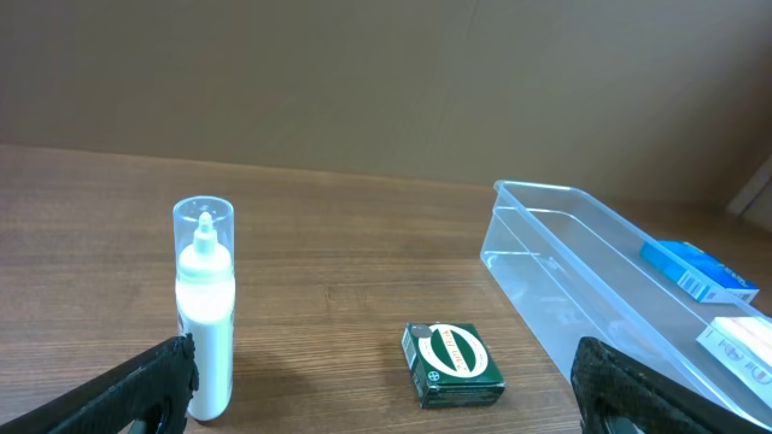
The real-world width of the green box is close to 2.6 in.
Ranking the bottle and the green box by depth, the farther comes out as the green box.
